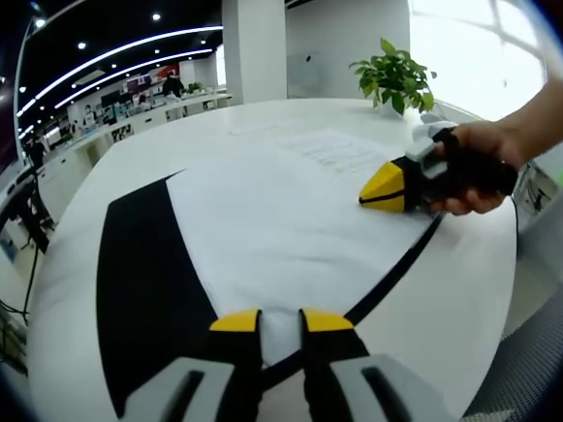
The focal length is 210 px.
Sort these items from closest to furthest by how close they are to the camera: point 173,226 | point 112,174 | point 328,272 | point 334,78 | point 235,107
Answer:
point 328,272
point 173,226
point 112,174
point 235,107
point 334,78

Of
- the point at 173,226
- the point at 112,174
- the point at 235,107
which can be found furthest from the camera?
the point at 235,107

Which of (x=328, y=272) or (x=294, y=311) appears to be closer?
(x=294, y=311)

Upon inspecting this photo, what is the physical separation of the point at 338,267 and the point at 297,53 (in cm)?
388.2

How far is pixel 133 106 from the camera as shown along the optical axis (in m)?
2.938

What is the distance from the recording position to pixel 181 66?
4815 millimetres

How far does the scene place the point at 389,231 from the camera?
0.167 m

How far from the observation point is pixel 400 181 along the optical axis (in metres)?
0.172

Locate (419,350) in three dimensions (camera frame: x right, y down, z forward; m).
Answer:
(0.091, 0.091, 0.087)

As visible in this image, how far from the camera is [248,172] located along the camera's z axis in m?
0.274

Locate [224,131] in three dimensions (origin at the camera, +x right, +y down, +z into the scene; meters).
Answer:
(-0.153, -0.215, 0.503)

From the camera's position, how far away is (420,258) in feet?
0.491

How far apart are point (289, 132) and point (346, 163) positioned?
0.716 ft

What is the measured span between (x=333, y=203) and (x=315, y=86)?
341.3 cm

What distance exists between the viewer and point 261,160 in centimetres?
30.1

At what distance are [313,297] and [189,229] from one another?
136 mm

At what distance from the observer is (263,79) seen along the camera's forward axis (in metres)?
2.471

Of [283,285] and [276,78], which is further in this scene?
[276,78]

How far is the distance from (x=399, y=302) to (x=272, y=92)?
3145mm

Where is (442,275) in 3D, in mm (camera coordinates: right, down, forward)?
(142, 55, 131)

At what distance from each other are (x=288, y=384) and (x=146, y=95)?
5.114 meters

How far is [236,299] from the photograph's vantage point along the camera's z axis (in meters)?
0.128

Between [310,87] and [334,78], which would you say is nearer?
[334,78]
